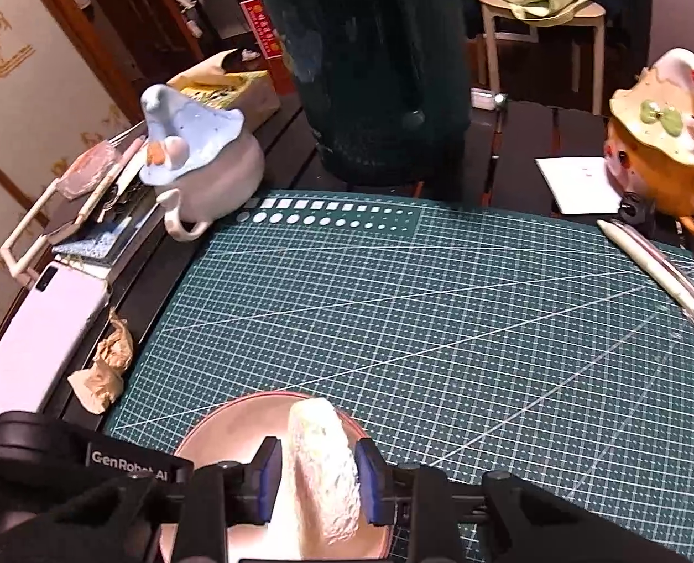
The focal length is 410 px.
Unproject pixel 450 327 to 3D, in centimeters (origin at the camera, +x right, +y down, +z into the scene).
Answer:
(6.7, 2.8, 26.0)

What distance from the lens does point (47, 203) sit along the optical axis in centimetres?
127.5

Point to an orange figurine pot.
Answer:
(664,150)

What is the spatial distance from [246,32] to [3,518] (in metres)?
2.51

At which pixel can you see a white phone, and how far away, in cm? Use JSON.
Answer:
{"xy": [45, 338], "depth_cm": 34.9}

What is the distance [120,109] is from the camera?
1646mm

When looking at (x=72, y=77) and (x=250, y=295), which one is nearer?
(x=250, y=295)

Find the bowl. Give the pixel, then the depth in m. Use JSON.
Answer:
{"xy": [223, 433], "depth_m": 0.191}

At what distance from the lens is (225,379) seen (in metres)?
0.28

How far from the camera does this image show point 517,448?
0.20 meters

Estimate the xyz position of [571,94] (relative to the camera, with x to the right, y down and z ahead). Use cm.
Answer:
(77.0, -67.6, 116.5)

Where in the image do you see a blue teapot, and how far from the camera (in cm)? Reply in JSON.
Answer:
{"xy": [200, 156], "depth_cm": 32.1}

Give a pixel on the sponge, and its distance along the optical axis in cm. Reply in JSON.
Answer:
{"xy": [322, 454], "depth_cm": 10.3}

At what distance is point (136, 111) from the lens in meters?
1.71

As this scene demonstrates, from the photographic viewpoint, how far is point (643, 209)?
0.838 ft

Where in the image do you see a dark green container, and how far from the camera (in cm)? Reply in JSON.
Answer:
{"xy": [371, 68], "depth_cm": 27.6}

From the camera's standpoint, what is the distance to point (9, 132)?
1127mm

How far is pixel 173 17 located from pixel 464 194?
222.6 cm

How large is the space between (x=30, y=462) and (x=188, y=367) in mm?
195

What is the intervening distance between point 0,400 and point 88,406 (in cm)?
16.3

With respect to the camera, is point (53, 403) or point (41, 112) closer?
point (53, 403)

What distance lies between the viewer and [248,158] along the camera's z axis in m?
0.36

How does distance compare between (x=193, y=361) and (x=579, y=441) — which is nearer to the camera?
(x=579, y=441)
